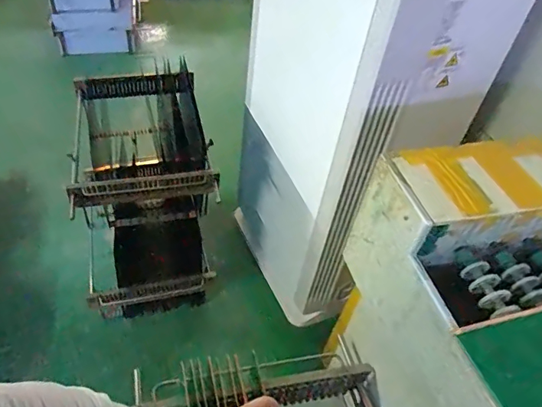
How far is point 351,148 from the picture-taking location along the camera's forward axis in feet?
3.489

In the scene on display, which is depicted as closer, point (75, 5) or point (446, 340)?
point (446, 340)

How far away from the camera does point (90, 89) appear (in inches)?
58.71

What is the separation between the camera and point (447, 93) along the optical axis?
40.40 inches

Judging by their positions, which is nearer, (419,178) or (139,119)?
(419,178)

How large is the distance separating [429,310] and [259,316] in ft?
3.818

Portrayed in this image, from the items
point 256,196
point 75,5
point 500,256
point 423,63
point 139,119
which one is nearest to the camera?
point 500,256

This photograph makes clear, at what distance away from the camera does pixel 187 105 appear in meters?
1.659

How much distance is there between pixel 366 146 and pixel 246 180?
34.39 inches

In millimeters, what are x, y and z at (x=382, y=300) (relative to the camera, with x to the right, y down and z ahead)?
(179, 156, 771)

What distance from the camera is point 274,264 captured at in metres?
1.821

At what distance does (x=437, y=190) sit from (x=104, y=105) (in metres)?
1.278

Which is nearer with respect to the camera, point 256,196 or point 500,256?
point 500,256

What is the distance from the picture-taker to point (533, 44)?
1.121 metres

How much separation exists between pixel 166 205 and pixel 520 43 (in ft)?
3.474

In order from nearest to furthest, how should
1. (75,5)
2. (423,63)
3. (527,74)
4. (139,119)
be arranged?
1. (423,63)
2. (527,74)
3. (139,119)
4. (75,5)

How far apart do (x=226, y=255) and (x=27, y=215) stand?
805 millimetres

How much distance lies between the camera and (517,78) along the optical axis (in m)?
1.166

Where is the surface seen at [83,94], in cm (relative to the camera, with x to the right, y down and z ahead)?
(-66.5, -38.6, 149.5)

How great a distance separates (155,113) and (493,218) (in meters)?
1.308

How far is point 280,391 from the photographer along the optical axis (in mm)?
811

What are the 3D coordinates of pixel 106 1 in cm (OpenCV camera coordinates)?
(-100.2, -123.1, 254.5)

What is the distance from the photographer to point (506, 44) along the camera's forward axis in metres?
0.984
